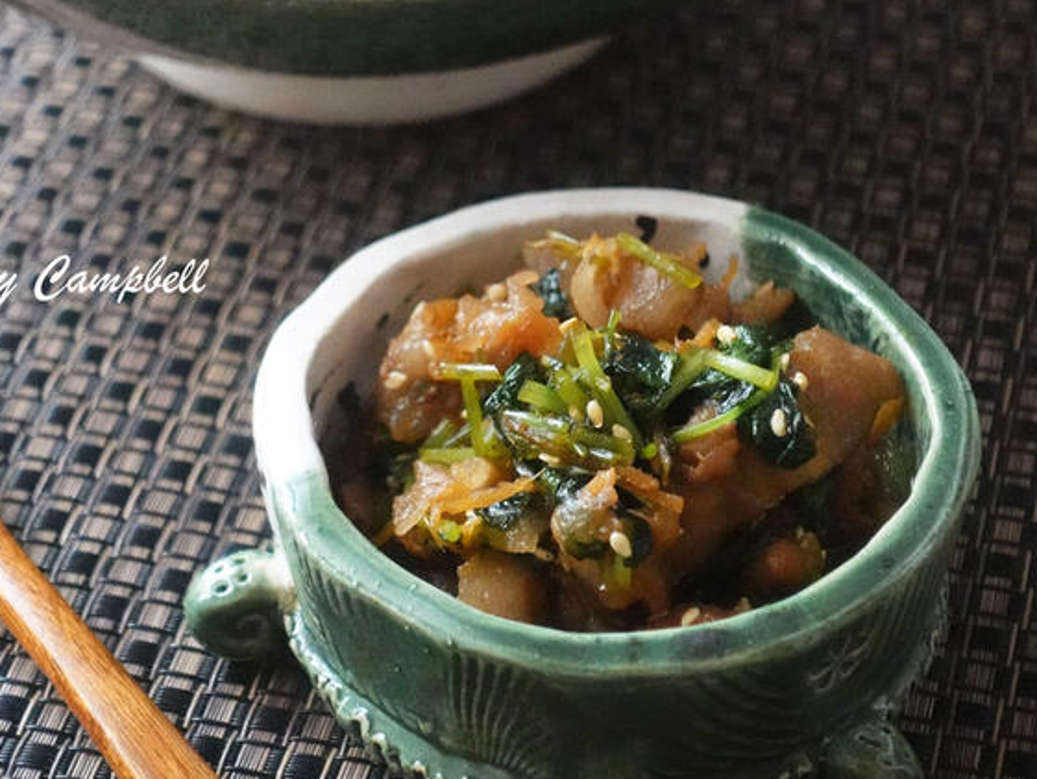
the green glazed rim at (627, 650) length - 4 inches
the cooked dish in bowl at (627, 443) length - 3 inches
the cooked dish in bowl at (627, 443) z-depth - 12 inches
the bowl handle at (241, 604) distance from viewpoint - 13 inches
